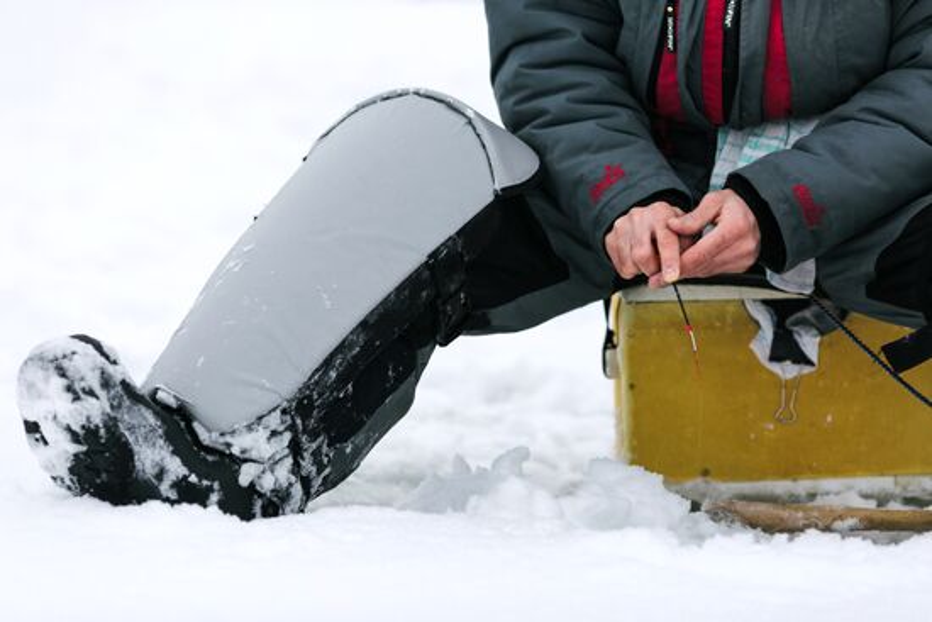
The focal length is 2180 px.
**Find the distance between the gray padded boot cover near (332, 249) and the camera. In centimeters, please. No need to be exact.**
222

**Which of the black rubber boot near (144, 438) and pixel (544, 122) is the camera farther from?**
pixel (544, 122)

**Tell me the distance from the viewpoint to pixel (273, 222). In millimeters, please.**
2276

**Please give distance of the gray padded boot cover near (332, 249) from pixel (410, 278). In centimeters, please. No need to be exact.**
8

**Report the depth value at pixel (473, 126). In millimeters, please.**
2358

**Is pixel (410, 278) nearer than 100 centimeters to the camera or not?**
Nope.

